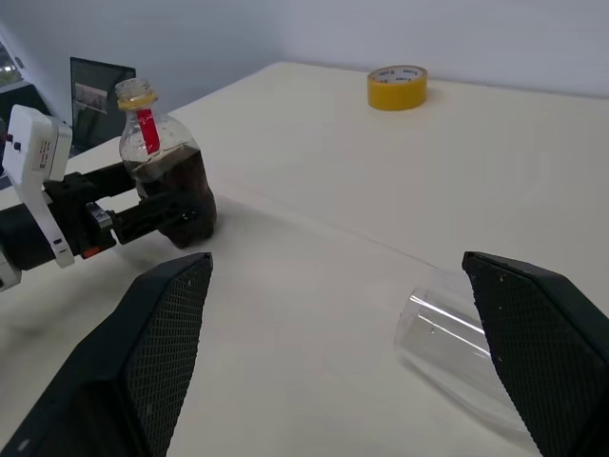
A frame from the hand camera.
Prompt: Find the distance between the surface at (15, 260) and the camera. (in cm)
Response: 26.2

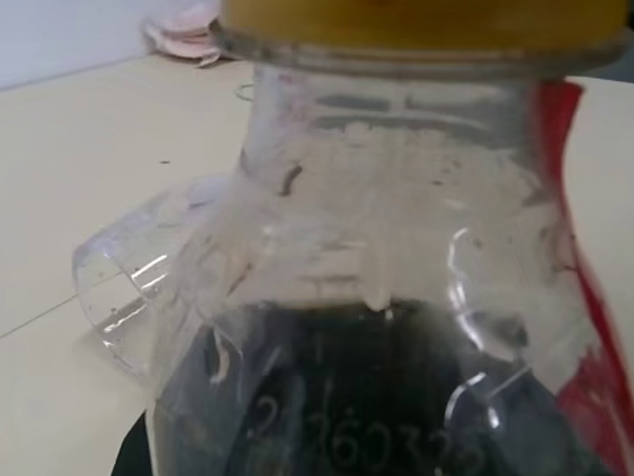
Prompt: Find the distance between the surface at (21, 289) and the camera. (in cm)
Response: 26.2

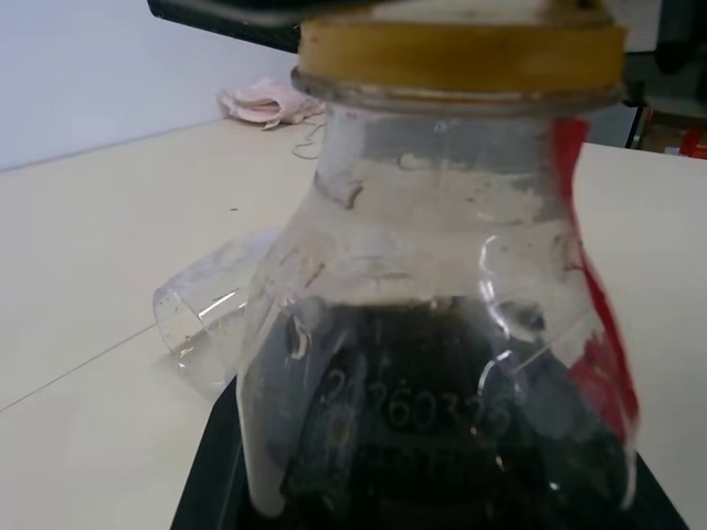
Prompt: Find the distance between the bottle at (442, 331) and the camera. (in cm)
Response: 9.5

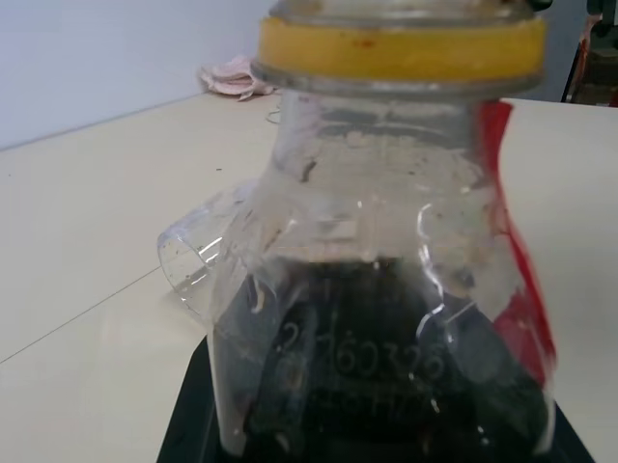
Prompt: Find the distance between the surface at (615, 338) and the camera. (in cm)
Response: 19.8

